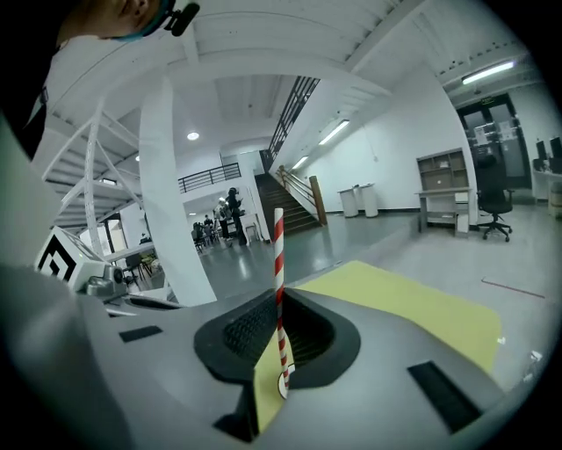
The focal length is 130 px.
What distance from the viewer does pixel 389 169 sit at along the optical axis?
2.338 metres

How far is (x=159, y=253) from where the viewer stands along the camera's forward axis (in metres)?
0.805

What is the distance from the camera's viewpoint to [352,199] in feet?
11.106

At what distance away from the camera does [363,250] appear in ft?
4.911

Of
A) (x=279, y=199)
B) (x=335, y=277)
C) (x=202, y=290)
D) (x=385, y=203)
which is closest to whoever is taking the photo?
(x=335, y=277)

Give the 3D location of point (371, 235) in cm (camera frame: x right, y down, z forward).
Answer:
(146.4, 16.8, 188.4)

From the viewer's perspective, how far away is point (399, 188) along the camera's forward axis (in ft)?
7.365

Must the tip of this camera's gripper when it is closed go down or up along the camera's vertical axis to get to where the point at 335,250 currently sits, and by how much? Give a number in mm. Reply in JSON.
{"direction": "down", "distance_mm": 305}

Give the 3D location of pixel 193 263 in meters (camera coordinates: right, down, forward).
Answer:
(-0.744, 0.335, 1.018)

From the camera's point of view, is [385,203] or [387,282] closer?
[387,282]

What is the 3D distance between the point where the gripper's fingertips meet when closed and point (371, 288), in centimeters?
48.5

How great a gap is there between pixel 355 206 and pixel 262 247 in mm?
2760

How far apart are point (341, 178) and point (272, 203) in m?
2.390

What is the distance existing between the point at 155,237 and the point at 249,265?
1.463m

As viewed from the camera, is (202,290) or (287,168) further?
(287,168)

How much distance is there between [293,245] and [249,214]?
164.8cm

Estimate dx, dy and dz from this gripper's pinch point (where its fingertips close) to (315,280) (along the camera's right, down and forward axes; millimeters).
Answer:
(171, 202, 461)

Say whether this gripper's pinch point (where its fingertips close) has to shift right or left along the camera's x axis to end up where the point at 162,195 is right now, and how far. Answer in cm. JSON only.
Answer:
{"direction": "left", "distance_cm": 90.4}

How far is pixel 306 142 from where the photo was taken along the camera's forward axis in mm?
3860

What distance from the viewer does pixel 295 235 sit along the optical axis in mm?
3142

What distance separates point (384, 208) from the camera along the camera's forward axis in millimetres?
2794

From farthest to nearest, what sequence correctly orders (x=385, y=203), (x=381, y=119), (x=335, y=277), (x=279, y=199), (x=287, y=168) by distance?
(x=287, y=168) → (x=279, y=199) → (x=385, y=203) → (x=381, y=119) → (x=335, y=277)

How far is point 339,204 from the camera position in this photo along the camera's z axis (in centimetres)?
442.4

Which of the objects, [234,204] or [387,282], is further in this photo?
[234,204]

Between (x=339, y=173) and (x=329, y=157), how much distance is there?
0.669 meters

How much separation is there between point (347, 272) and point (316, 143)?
4.813 metres

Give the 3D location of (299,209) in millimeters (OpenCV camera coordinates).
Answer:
(630, -463, 4056)
